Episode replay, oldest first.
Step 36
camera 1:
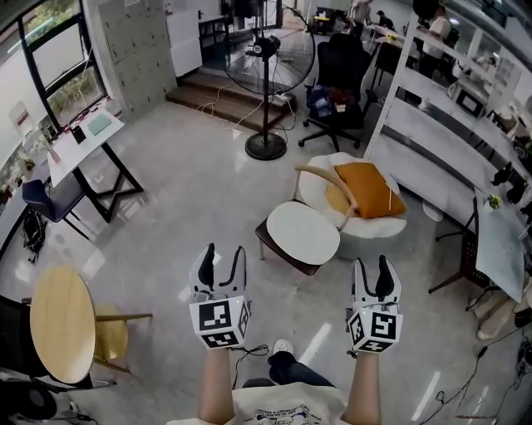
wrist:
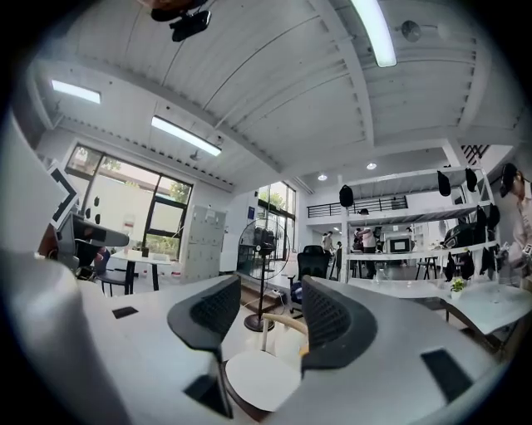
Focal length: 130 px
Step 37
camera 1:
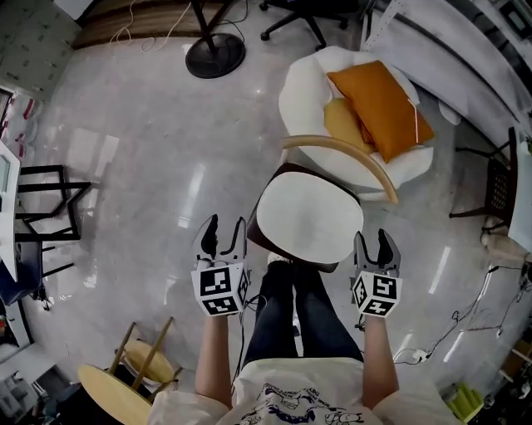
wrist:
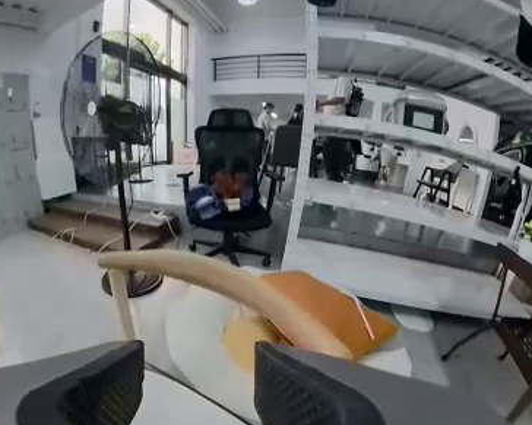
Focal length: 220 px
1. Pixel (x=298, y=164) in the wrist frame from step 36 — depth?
9.5 ft.
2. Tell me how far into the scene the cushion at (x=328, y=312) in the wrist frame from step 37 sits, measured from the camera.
2.6 ft.
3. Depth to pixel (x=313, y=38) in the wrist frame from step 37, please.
3.3 ft.
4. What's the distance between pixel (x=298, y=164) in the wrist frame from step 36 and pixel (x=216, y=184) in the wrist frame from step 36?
8.8 ft.
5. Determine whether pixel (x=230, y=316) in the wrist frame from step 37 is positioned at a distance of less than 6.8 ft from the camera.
Yes.
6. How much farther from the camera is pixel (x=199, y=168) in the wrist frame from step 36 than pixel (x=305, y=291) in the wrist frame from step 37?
8.3 ft.
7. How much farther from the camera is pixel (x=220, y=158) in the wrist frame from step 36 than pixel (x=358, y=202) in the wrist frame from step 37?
5.8 ft.
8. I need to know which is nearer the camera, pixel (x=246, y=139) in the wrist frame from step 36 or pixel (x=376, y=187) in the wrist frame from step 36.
Pixel (x=376, y=187) in the wrist frame from step 36.
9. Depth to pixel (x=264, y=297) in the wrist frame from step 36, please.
7.2 ft.
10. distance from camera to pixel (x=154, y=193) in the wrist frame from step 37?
8.5 ft.
